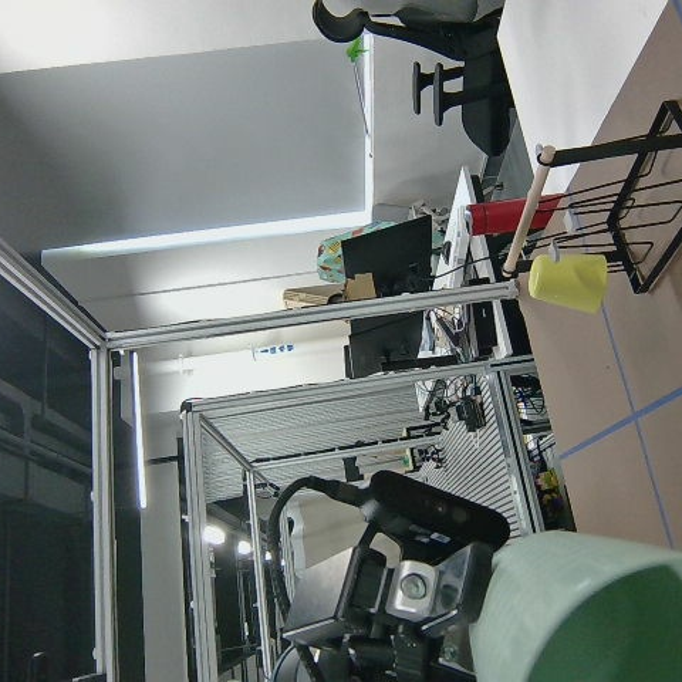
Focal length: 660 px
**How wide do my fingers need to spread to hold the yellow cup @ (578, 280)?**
6.5 cm

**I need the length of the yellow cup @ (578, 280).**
9.3 cm

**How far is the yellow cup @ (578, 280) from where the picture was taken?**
82.2 cm

